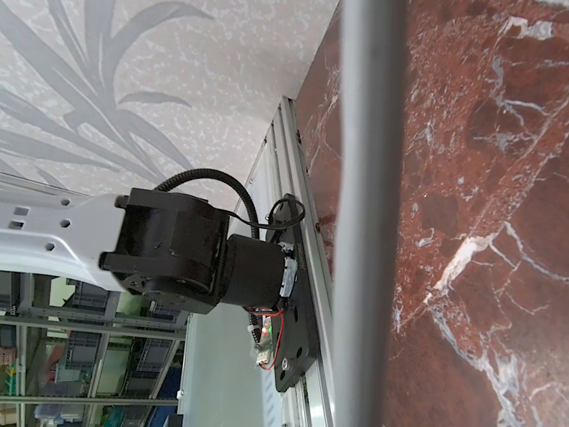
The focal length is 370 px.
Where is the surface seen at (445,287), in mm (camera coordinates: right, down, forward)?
(86, 37, 182)

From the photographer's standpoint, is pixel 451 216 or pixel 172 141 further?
pixel 172 141

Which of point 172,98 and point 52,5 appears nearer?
point 52,5

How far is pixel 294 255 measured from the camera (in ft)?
1.200

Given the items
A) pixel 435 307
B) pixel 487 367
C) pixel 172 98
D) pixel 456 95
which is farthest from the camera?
pixel 172 98

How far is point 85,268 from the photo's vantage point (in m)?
0.301

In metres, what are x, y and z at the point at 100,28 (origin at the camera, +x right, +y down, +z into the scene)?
(-0.231, -0.222, 0.548)

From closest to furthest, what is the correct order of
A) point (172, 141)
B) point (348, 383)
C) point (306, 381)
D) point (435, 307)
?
point (348, 383), point (435, 307), point (306, 381), point (172, 141)

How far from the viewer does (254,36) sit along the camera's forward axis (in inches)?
21.81

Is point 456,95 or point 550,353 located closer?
point 550,353

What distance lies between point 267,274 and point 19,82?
465mm

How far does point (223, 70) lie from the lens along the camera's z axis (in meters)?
0.582

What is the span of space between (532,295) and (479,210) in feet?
0.167

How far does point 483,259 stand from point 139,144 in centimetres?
59.6

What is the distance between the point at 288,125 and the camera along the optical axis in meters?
0.538

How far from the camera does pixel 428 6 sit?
0.882ft

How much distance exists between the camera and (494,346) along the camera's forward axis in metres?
0.146

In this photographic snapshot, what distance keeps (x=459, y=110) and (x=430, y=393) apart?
151 millimetres

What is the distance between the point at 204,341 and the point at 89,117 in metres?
0.386

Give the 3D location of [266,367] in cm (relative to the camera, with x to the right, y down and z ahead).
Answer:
(-1.6, 14.3, 36.4)

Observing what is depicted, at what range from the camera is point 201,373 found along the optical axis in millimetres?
660

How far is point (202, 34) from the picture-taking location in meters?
0.554

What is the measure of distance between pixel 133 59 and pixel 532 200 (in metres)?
0.562
